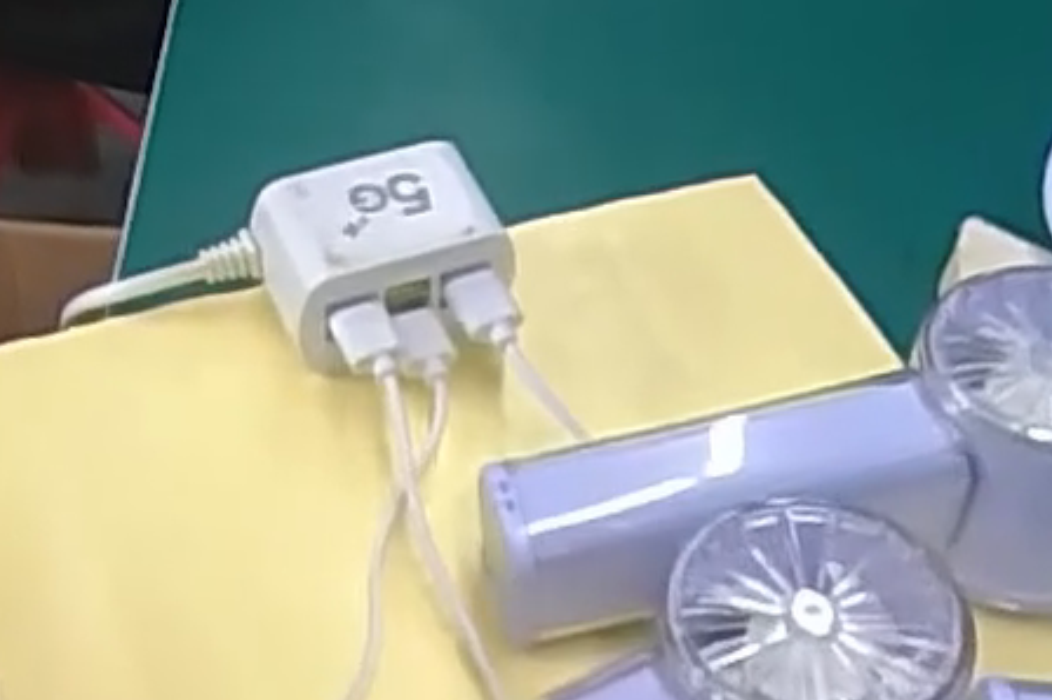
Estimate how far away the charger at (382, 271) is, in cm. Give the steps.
Edge pixels: (269, 297), (509, 235)
Actual span ≈ 6.4 cm
Apparent span = √((509 − 269)² + (297 − 235)²) = 248 px
Focal length ≈ 1580 px
Depth = focal length × actual span / apparent span = 1580 × 6.4 / 248 = 40.8 cm
